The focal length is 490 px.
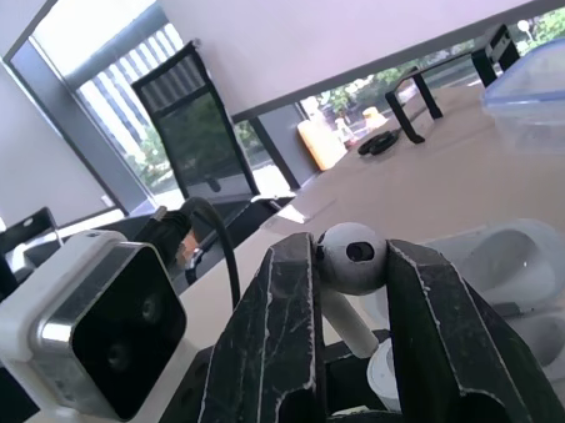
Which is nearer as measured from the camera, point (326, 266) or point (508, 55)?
point (326, 266)

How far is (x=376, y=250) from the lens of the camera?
0.091 m

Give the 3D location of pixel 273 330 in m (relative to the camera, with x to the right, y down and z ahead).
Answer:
(-0.001, 0.016, 0.066)

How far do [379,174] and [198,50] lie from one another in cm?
89.7

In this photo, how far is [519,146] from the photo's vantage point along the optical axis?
477 mm

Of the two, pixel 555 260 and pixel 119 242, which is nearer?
pixel 555 260

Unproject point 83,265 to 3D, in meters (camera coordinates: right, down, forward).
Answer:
(-0.053, 0.014, 0.135)

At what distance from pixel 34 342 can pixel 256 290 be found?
0.077 metres

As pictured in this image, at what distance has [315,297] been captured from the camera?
0.073 m

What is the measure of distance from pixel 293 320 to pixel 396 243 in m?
0.034

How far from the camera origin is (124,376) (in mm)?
136

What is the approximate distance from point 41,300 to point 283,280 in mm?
79

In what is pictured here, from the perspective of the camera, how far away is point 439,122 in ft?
2.163

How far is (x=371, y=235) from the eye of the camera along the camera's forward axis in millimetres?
94

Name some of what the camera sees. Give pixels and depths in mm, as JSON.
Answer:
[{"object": "white earbud", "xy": [351, 255], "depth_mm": 91}]

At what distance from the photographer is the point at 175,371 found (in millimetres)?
168

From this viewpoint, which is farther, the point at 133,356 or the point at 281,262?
the point at 133,356

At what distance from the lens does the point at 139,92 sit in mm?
1590
